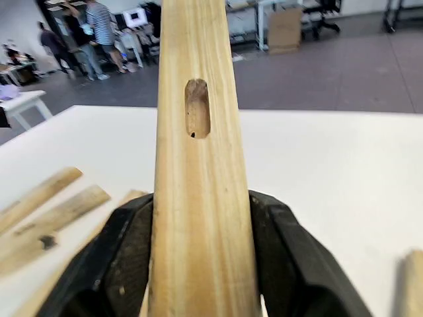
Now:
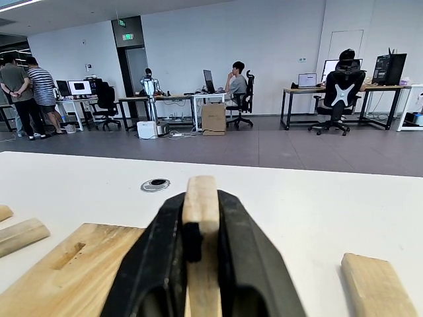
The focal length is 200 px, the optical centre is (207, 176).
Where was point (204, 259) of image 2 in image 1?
moved
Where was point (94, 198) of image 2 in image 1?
[144, 161]
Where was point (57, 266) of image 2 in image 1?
hidden
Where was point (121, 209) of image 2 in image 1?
hidden
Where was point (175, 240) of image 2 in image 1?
on the gripper
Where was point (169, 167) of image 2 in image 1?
hidden
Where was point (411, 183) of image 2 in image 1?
out of view
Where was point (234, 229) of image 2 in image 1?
on the gripper
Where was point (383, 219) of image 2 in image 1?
out of view
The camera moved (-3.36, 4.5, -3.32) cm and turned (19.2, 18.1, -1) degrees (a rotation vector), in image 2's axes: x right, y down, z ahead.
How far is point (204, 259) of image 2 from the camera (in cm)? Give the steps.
Match in image 1: it moved, so can't triangulate
Depth ≈ 7.0 cm
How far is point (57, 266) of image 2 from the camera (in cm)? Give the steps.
Match in image 1: hidden, so can't triangulate
Depth ≈ 17.3 cm
